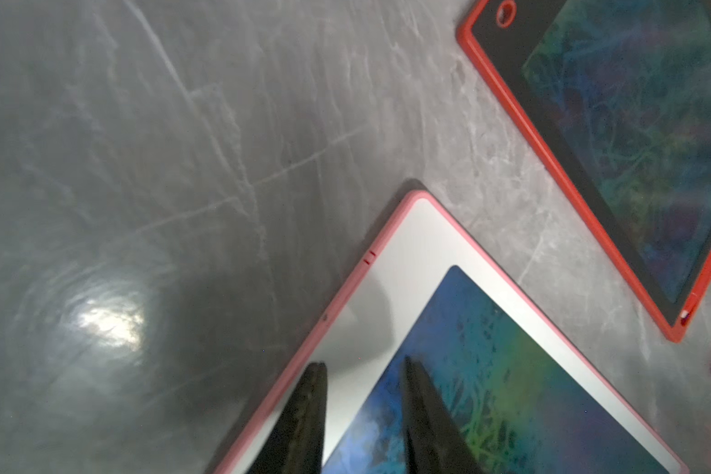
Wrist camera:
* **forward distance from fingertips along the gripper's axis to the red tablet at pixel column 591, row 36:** 9.1 cm
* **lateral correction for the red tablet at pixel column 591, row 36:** right
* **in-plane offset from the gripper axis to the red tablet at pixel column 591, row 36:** right 9.7 cm, up 8.9 cm
